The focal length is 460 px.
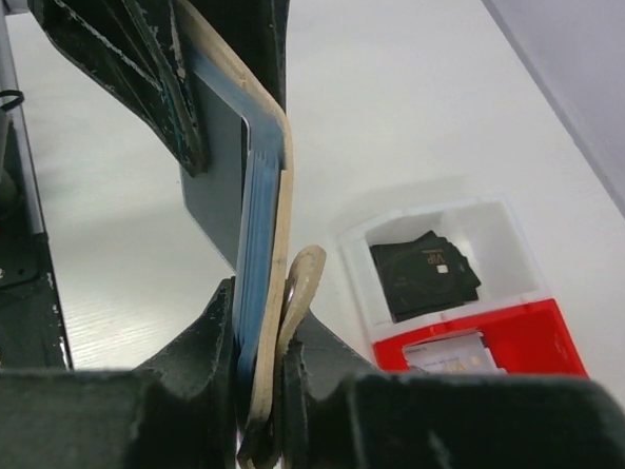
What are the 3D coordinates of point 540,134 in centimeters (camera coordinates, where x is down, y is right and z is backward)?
(-14.1, 31.8, -67.6)

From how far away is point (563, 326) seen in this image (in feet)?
1.538

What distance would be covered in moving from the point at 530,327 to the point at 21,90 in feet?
2.084

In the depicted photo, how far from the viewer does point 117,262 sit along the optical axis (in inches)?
18.27

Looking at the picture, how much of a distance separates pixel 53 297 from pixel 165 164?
192 mm

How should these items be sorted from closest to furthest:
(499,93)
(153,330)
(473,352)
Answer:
(153,330)
(473,352)
(499,93)

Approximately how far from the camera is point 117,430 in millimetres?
33

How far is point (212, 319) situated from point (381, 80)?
60.3 cm

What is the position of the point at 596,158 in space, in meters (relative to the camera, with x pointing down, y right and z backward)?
(-0.106, 0.394, -0.680)

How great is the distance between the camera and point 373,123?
615 mm

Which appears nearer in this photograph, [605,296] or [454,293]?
[454,293]

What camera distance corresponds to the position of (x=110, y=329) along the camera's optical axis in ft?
1.434

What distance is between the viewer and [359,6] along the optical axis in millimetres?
695

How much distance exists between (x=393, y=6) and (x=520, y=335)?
509 mm

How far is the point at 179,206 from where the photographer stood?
1.658 feet

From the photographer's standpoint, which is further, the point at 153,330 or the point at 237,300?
the point at 153,330

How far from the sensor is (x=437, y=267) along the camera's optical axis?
52.8cm

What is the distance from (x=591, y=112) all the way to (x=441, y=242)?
0.334 m

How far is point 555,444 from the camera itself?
33 millimetres

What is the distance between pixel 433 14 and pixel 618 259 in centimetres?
43.6

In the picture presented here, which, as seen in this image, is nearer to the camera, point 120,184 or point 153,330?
point 153,330

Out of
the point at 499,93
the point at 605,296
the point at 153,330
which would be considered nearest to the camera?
the point at 153,330

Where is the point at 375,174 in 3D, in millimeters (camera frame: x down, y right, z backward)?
(-75, 78, -584)
